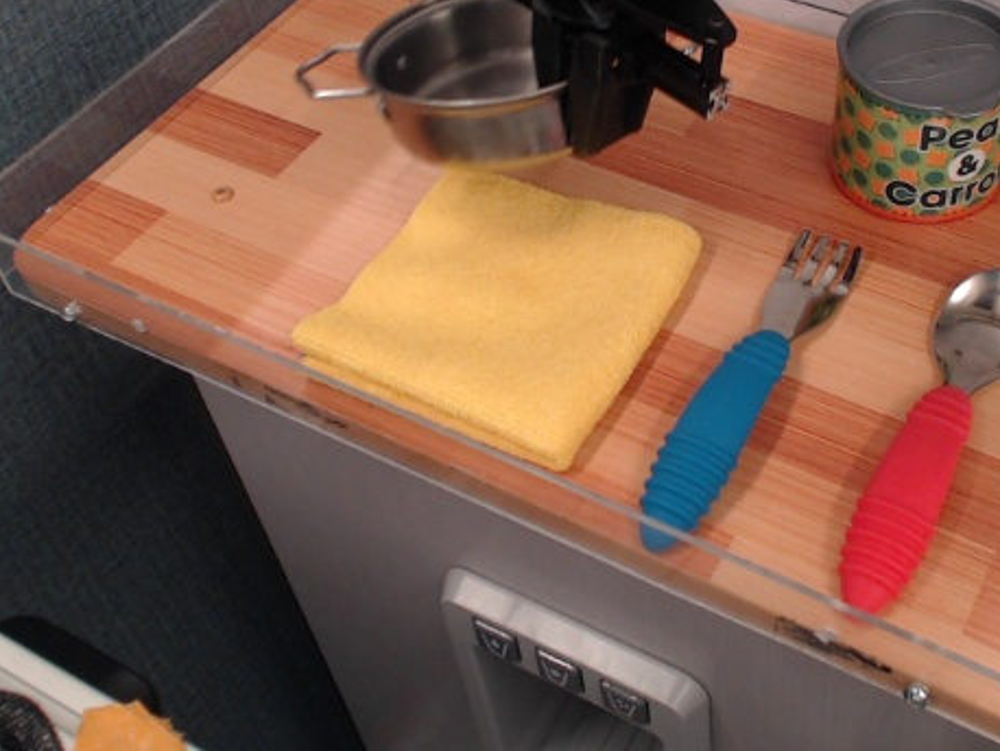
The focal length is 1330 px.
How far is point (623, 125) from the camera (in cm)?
44.1
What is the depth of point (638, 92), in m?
0.44
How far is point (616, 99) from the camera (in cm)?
41.4
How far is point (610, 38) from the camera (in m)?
0.40
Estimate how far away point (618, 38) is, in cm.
40.0
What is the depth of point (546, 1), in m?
0.41
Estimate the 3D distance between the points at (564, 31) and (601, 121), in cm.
3.0
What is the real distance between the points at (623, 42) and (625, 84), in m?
0.02
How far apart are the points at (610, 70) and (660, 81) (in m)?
0.02
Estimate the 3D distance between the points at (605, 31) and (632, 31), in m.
0.008
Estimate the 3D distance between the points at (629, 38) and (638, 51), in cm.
0.6
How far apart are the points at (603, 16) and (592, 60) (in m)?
0.02
